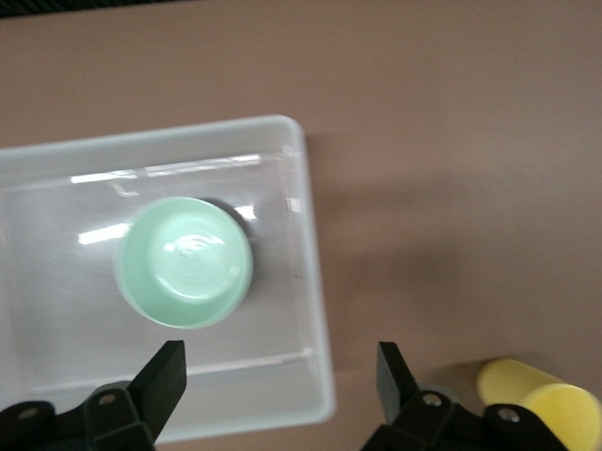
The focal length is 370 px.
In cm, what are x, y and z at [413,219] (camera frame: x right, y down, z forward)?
(11.4, -1.1, 37.9)

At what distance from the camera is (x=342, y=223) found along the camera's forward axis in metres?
0.376

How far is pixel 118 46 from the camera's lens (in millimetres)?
359

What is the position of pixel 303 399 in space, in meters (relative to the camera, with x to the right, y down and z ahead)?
(-0.001, 0.149, 0.318)

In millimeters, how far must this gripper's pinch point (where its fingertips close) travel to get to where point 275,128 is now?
187

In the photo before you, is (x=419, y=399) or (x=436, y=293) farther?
(x=436, y=293)

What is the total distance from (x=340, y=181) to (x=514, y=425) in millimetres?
298

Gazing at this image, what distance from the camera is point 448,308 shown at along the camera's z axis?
0.384 m

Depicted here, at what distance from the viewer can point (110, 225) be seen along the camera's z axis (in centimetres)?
36.8

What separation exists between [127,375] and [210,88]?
1.009 ft

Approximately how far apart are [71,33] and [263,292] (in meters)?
0.322

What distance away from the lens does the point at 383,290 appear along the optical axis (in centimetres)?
38.1

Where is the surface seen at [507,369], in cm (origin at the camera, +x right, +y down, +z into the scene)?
(20.6, 14.2, 36.5)

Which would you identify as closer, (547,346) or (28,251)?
(28,251)

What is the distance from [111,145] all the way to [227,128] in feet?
0.304

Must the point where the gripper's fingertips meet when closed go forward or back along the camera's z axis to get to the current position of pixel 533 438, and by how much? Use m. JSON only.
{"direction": "back", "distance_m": 0.074}

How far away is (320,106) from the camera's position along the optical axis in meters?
0.370

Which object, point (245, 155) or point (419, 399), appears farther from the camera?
point (245, 155)

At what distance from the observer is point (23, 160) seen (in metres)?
0.291

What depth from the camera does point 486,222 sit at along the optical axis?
1.252ft

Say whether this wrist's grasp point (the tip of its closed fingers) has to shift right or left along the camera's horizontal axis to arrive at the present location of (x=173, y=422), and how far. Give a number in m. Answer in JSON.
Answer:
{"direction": "left", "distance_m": 0.100}

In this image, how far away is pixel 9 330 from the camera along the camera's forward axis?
366 millimetres

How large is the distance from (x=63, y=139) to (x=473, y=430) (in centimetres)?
41.5

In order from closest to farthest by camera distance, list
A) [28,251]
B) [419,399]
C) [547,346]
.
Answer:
[419,399], [28,251], [547,346]

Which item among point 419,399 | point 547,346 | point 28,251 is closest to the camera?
point 419,399

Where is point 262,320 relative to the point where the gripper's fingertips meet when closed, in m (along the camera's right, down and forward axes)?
(-0.032, 0.033, 0.215)

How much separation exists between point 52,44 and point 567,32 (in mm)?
523
